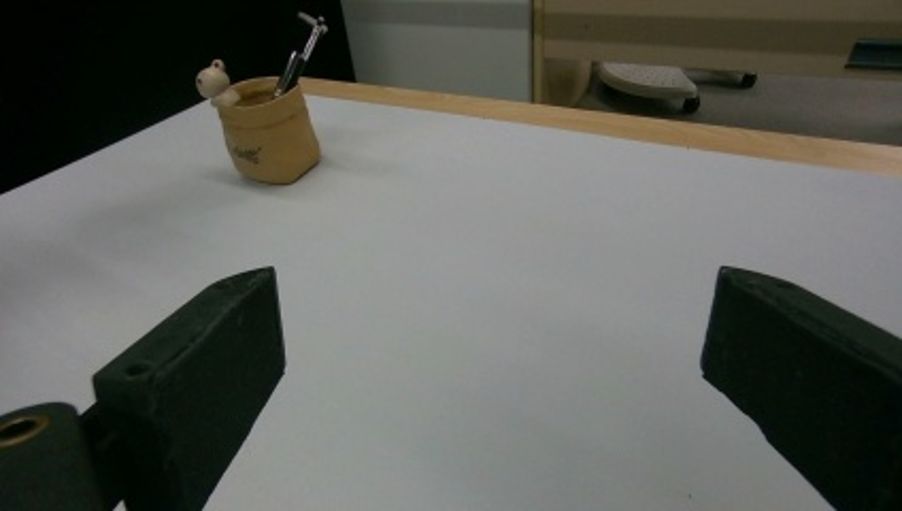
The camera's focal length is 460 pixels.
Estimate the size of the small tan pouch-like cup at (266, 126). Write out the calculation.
Actual size ≈ 10.3 cm
Endpoints: (252, 80), (285, 184)
Apparent size = sqrt((285 - 252)^2 + (184 - 80)^2) = 109 px
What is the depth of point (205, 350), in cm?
6.6
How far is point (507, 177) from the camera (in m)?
0.397
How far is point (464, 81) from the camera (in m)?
1.643
